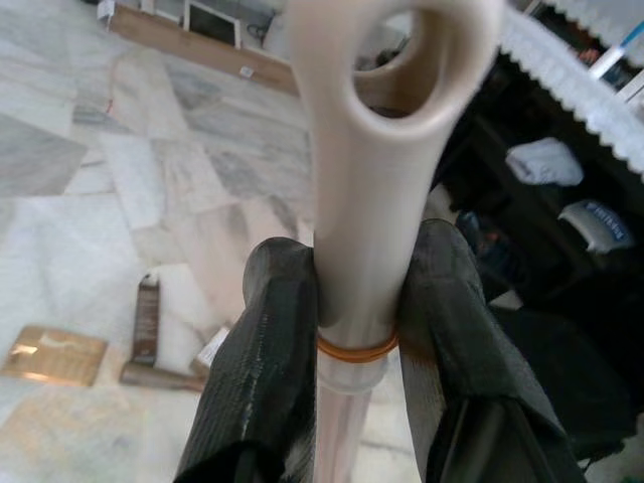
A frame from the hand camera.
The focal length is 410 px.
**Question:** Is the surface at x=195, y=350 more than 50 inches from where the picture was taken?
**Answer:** No

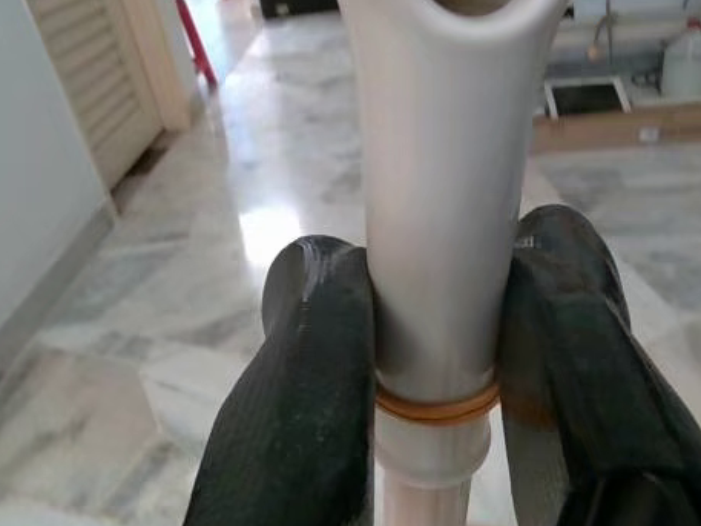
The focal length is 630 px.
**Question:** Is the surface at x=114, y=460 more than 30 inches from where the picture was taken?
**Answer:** Yes

